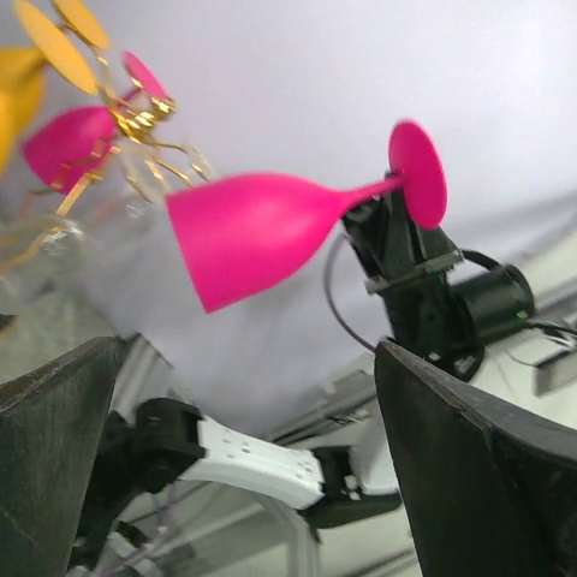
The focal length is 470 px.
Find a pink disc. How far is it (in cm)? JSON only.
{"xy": [414, 161], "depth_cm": 30.8}
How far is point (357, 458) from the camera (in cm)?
61.9
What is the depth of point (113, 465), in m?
0.52
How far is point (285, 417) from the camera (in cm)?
89.3
